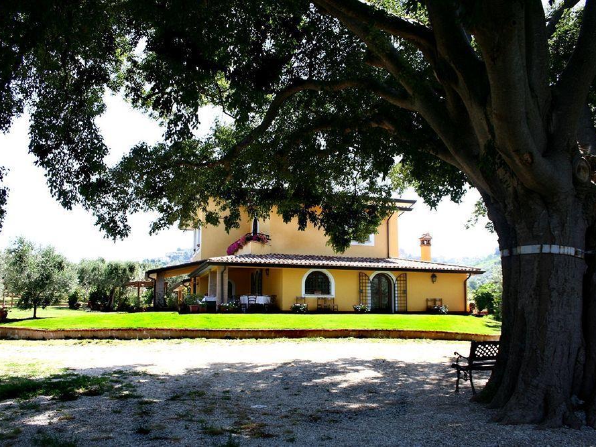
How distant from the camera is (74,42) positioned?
8301mm

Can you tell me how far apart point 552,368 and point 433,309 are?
20.8 meters

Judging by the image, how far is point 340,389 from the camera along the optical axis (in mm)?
8723

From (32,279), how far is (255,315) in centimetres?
1642

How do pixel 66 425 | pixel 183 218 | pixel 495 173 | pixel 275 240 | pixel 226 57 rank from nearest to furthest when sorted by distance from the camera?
1. pixel 66 425
2. pixel 495 173
3. pixel 226 57
4. pixel 183 218
5. pixel 275 240

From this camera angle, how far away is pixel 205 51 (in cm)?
780

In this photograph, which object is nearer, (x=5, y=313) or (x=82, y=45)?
(x=82, y=45)

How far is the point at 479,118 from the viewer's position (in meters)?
6.56

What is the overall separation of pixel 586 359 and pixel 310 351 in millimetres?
8463

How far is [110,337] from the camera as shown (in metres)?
16.9

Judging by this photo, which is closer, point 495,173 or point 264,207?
point 495,173

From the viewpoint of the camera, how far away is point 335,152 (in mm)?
11588

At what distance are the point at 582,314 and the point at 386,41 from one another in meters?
4.63

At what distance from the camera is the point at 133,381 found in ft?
29.8

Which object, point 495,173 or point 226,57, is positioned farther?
point 226,57

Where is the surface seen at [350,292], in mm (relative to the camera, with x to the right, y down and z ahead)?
(2694, 3507, 25784)

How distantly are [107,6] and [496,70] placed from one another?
6.43m

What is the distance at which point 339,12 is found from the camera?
23.2ft

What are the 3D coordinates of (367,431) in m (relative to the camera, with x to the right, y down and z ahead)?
(0.80, 2.40, 5.83)

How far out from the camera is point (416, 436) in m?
5.54

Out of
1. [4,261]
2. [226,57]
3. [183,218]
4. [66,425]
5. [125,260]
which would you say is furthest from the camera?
[125,260]

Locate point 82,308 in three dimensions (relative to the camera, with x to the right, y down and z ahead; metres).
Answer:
(-18.54, 7.34, 44.18)

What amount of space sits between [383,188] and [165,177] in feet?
19.0
